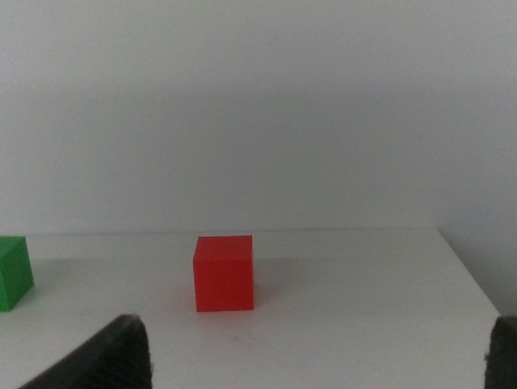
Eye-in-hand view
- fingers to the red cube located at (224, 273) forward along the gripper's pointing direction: 0.33 meters
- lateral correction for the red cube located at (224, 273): left
